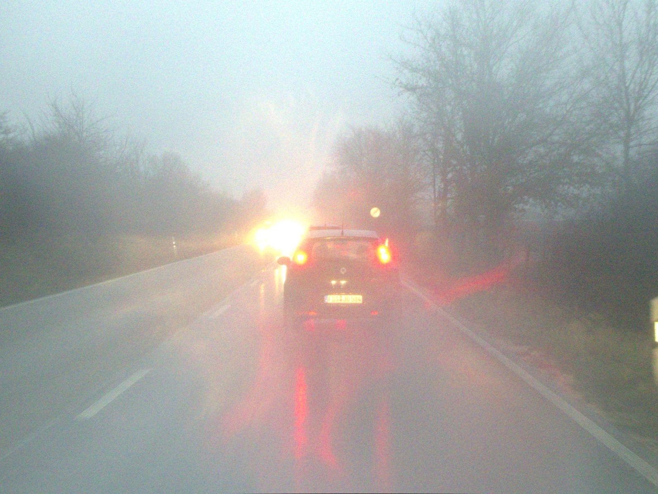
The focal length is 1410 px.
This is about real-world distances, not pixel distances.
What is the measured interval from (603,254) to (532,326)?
1216 centimetres

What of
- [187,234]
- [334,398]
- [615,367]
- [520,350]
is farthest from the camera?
[187,234]

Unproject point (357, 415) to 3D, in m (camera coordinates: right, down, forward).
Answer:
(0.38, 2.20, 18.60)

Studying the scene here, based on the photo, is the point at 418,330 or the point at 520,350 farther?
the point at 418,330

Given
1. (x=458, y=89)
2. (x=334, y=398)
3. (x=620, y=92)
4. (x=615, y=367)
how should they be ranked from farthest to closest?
(x=458, y=89) → (x=620, y=92) → (x=334, y=398) → (x=615, y=367)

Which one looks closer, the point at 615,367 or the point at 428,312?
the point at 615,367

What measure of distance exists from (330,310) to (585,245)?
13.2 metres

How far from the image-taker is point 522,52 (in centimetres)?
4697

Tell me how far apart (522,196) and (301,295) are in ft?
96.0

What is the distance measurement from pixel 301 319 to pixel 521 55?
1181 inches

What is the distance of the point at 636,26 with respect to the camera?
33650mm

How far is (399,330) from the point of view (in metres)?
18.7

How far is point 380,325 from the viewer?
18.6 meters

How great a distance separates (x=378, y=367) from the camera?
18.6 m

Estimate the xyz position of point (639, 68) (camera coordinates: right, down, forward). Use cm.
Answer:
(743, -423, 3364)

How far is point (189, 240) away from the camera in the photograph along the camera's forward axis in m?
62.3

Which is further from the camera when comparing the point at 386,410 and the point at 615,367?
the point at 386,410

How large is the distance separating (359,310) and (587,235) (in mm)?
13322

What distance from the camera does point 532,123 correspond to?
42.9 metres

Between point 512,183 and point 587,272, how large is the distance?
53.2 ft

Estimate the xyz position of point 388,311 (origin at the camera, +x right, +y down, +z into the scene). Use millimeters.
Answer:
(782, 838, 18620)

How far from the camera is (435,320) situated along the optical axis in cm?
1869

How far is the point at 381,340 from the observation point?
18.6 meters
